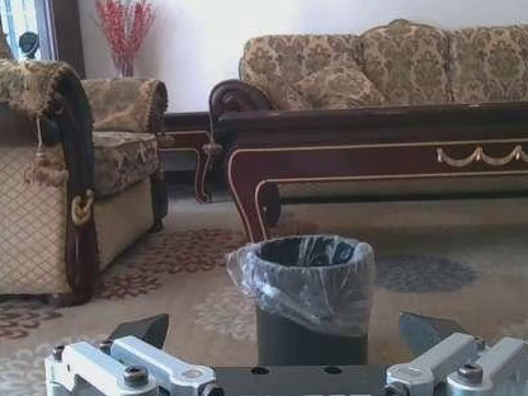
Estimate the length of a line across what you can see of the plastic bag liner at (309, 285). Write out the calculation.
Actual span ≈ 24.3 cm
Endpoints: (239, 285), (372, 285)
Span in the image = 372 - 239 = 133 px
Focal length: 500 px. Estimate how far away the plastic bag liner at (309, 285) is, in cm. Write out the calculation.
Distance = focal length * actual span / span in the image = 500 * 24.3 / 133 = 91.4 cm
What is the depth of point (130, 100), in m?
2.06
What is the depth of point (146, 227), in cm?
206.6
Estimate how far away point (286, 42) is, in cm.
314.4
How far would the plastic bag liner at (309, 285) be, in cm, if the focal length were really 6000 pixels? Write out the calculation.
Distance = focal length * actual span / span in the image = 6000 * 24.3 / 133 = 1096.2 cm
